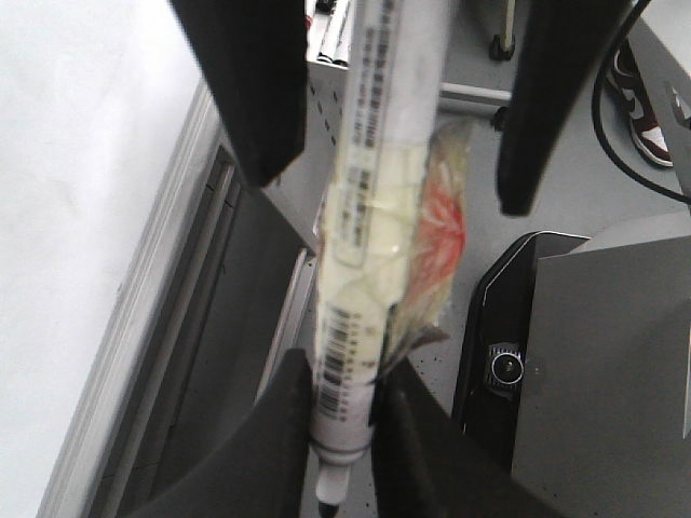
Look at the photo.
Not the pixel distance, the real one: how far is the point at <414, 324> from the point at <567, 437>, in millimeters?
Roughly 656 mm.
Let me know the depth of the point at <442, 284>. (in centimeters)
Roughly 10.4 cm.
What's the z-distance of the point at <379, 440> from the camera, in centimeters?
Roughly 10.0 cm.
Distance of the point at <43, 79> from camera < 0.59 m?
Yes.
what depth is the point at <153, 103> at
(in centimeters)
Roughly 27.7 cm.
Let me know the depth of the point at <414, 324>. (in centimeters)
Roughly 10.0 cm.
